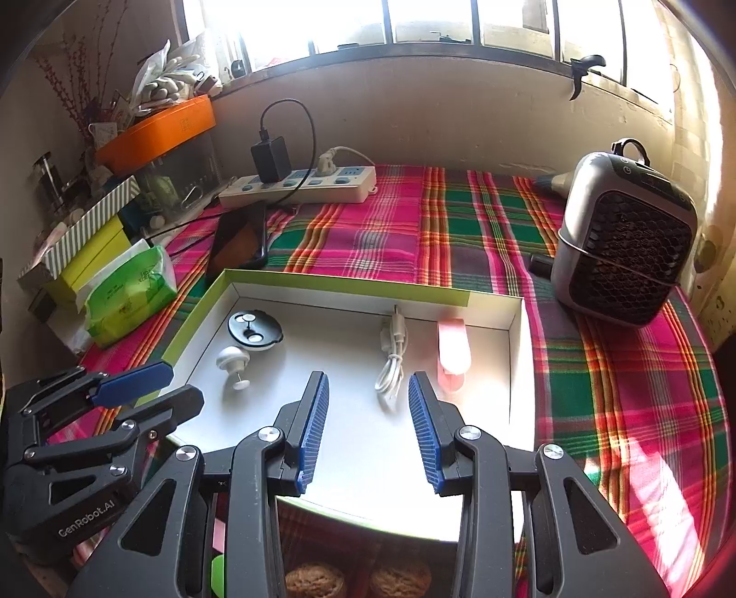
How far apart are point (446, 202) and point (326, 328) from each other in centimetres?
23.4

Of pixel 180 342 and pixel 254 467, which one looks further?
pixel 180 342

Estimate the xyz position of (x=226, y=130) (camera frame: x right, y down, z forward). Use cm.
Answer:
(-29.4, -37.6, 45.7)

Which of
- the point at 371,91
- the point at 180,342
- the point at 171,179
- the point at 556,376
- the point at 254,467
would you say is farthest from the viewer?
the point at 171,179

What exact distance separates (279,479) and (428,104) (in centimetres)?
50.2

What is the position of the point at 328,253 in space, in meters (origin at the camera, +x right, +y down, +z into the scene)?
(-0.038, -0.056, 0.281)

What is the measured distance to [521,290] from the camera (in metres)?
0.220

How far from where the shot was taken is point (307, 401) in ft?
0.320

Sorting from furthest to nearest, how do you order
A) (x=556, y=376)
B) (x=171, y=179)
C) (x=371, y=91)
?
(x=171, y=179) > (x=371, y=91) > (x=556, y=376)

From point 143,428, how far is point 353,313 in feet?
0.551

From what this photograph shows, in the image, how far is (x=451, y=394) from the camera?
0.168 meters

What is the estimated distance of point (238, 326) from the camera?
0.651 feet

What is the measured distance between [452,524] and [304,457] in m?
0.106

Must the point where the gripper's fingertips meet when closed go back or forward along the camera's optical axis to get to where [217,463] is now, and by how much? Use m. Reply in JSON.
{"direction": "back", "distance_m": 0.062}

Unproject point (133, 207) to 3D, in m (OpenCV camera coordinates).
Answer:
(-0.487, -0.212, 0.414)

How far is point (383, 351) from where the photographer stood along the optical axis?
196mm

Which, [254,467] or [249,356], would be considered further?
[249,356]

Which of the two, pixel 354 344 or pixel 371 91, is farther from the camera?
pixel 371 91

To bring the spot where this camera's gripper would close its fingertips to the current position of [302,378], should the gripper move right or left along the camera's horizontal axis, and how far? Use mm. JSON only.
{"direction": "left", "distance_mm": 45}

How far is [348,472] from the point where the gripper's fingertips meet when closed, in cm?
6.1

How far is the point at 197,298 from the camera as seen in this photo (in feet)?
0.870

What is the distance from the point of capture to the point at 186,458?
0.061 metres

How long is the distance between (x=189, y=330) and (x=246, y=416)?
8.6cm

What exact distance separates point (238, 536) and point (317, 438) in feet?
0.167

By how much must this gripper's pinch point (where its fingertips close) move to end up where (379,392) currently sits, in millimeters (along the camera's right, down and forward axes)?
(7, 17, 46)

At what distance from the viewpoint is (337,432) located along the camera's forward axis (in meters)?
0.162

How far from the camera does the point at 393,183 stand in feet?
1.269
